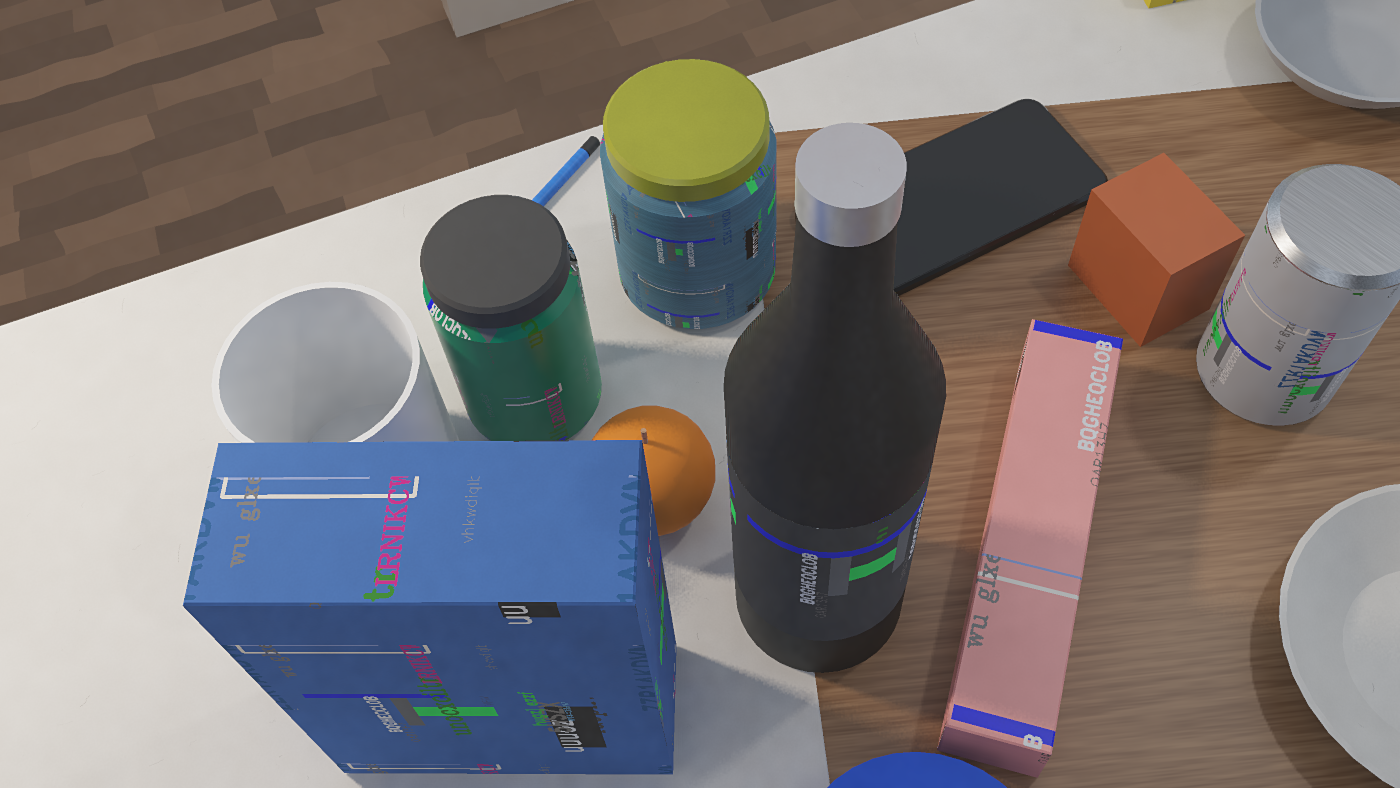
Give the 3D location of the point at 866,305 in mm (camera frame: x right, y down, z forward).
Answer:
(49, -26, 409)

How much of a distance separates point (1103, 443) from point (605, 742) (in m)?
0.260

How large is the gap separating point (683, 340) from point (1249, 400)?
0.900ft

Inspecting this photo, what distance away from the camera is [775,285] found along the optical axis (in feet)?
2.371

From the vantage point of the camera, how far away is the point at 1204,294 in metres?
0.683

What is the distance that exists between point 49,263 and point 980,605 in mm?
1689

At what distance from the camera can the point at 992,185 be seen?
0.739 m

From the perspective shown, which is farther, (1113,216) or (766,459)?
(1113,216)

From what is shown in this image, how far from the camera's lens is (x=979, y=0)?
821mm

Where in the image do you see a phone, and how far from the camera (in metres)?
[987, 189], 0.738 metres

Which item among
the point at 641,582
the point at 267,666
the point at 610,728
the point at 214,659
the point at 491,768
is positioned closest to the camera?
the point at 641,582

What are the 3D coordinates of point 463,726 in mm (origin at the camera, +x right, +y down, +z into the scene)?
(-92, 130, 541)

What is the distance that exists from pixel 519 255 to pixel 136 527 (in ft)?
0.800

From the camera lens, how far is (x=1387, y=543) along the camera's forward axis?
0.623m

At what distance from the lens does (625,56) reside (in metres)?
2.062

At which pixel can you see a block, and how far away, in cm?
[1153, 248], 64.8 cm

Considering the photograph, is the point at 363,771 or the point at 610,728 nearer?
the point at 610,728

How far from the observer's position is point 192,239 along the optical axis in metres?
1.922

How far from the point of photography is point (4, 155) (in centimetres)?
201.7
